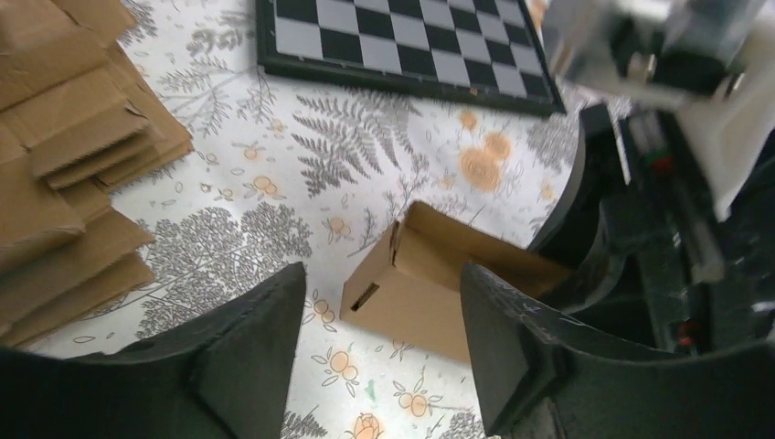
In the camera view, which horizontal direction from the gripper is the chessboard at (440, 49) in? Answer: right
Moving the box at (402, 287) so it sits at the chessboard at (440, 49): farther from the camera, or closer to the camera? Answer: farther
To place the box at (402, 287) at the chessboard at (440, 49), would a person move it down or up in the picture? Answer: up
